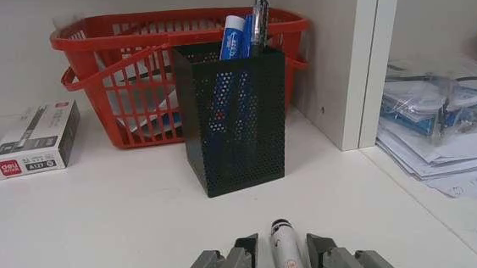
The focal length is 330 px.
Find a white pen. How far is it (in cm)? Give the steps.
Location: (285, 248)
Endpoints: (271, 250), (299, 245)
Size in the image = sqrt((299 - 271)^2 + (250 - 245)^2) = 28 px
Real size ≈ 1.8 cm
Distance = focal length * real size / size in the image = 330 * 1.8 / 28 = 21.2 cm
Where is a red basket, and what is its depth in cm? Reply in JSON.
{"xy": [110, 48], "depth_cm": 27.7}
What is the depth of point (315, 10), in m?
0.34
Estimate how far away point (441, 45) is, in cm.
57.9
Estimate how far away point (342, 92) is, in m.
0.31
